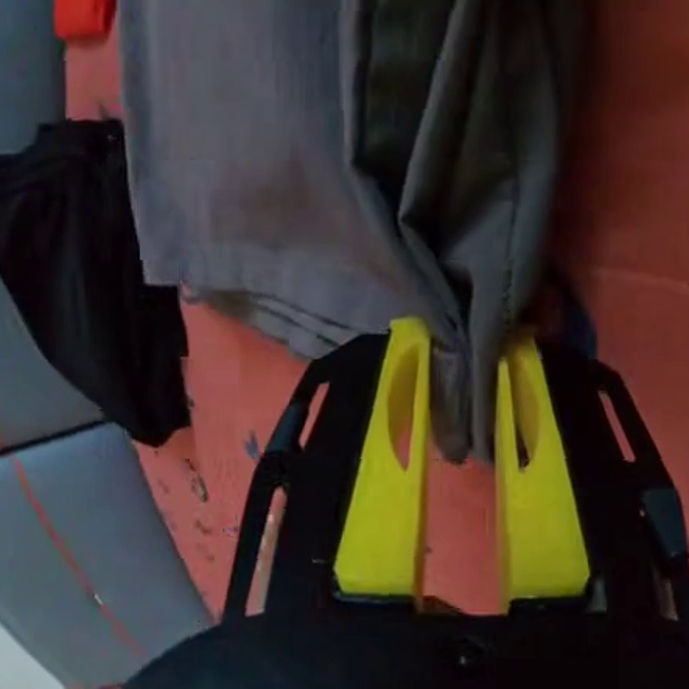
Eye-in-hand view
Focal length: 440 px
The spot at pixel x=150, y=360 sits 49.1 cm from the camera.
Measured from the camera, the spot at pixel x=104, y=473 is 98.2 cm away.
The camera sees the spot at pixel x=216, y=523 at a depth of 60.7 cm.
